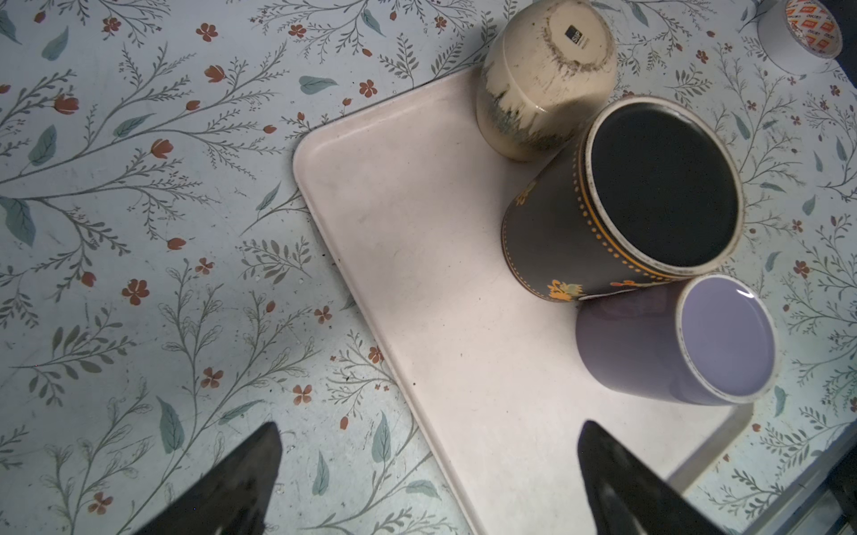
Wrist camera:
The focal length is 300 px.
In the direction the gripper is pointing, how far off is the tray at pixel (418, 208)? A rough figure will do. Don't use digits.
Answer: nineteen centimetres
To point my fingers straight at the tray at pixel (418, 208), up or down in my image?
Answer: up
